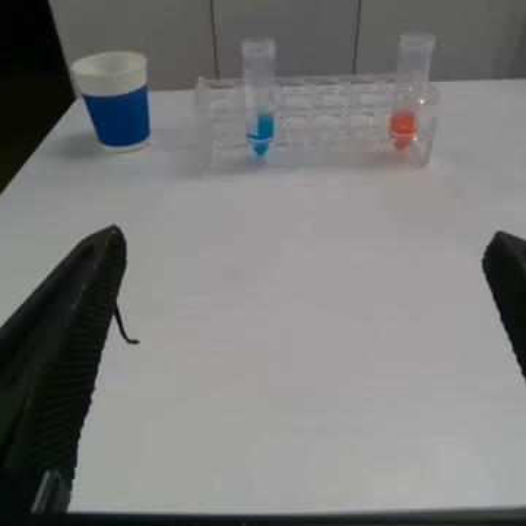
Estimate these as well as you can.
> Depth of the blue-and-white paper cup from the viewer? Report lengths in cm.
50 centimetres.
> Planning a pinch grasp on the blue-and-white paper cup: how wide is it? Report lengths in cm.
6 centimetres.
> The blue-and-white paper cup: how long? Report lengths in cm.
11 centimetres.
